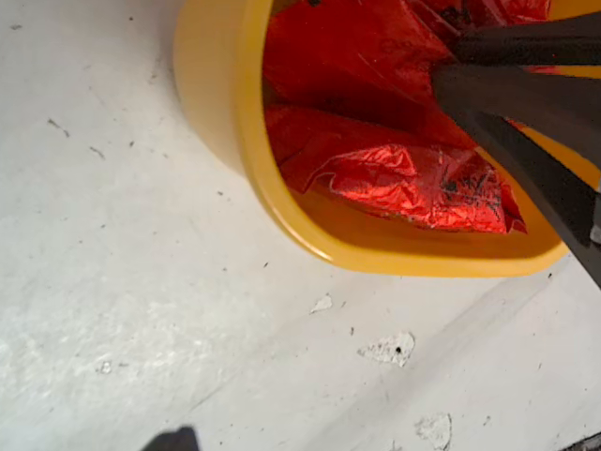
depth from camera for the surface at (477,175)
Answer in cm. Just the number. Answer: 18.8
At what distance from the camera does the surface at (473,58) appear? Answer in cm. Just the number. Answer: 18.4
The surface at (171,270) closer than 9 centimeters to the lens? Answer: No
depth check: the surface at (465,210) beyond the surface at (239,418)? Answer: No
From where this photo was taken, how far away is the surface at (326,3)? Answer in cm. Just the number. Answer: 17.9
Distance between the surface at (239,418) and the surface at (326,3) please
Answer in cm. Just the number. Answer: 13.8
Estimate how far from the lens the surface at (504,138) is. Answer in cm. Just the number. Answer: 17.2
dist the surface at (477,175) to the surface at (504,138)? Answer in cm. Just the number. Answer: 1.9
